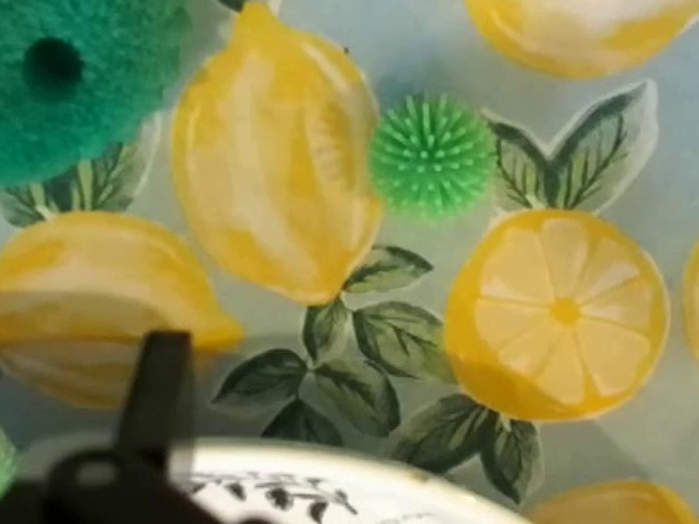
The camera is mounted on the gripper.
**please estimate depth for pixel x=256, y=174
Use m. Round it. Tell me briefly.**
It's about 0.32 metres away.

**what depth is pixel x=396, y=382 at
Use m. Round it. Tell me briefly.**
About 0.35 metres.

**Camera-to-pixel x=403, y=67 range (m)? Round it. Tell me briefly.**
That's 0.32 metres.

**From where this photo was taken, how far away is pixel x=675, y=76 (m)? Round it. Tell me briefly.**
It's 0.33 metres away.

